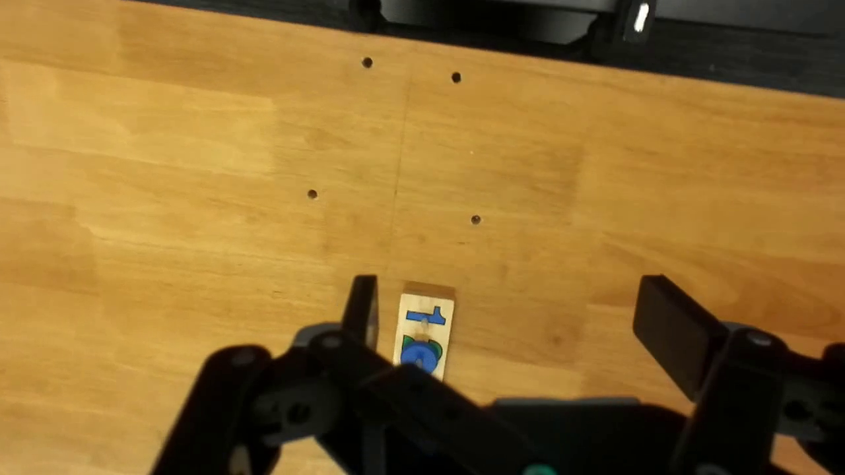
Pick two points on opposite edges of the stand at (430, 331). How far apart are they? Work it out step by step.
Real size ≈ 5.2 cm
Edges: (396, 326), (449, 334)
Size in the image = √((449 − 396)² + (334 − 326)²) = 54 px
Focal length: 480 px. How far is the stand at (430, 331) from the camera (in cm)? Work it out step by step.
Distance = focal length × real size / size in the image = 480 × 5.2 / 54 = 46.2 cm
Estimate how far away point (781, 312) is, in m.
0.45
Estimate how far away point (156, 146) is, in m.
0.46
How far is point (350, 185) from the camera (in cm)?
45.4
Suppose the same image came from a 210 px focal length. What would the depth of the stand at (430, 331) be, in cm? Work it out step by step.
Distance = focal length × real size / size in the image = 210 × 5.2 / 54 = 20.2 cm
